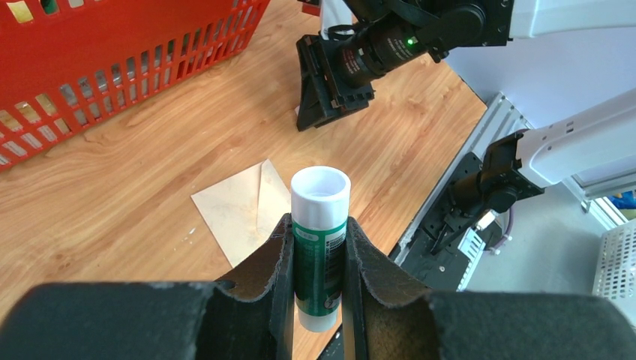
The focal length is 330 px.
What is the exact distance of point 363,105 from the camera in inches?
16.49

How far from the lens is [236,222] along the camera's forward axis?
0.397m

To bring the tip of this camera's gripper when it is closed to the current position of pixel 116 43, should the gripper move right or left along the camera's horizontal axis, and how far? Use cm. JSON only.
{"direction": "left", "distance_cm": 17.2}

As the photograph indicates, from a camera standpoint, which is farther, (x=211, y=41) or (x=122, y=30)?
(x=211, y=41)

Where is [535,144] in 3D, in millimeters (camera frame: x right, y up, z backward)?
(262, 48, -398)

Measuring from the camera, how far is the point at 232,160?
42.2 centimetres

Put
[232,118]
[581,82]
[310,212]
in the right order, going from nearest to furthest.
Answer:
[310,212]
[232,118]
[581,82]

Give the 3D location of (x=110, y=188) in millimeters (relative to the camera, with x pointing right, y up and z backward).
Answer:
(-236, -6, -356)

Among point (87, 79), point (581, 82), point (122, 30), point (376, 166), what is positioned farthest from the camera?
point (581, 82)

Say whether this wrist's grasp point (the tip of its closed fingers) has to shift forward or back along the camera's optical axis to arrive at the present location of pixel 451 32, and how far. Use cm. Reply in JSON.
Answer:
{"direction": "forward", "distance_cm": 13.2}

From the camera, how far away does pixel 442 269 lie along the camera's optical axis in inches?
19.24

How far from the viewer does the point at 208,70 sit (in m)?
0.449

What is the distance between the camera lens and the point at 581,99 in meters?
0.621

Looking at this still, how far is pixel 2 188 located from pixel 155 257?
0.159 m

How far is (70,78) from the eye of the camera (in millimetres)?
267

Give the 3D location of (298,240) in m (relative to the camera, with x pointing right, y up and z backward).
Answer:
(-0.009, -0.019, -0.110)

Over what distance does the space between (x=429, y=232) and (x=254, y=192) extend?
0.274m

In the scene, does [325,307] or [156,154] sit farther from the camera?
[156,154]

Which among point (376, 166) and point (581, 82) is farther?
point (581, 82)

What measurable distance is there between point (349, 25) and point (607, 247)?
2.224ft

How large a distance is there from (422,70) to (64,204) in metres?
0.602

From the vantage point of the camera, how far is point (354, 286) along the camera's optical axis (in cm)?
8.3

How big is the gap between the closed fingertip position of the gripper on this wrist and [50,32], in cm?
22.9

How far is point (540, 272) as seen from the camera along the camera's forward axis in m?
0.575

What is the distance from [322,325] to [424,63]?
2.049 feet

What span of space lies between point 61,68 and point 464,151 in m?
0.587

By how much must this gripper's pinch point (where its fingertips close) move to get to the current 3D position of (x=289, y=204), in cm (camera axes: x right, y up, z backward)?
(-4.5, -1.1, -28.2)
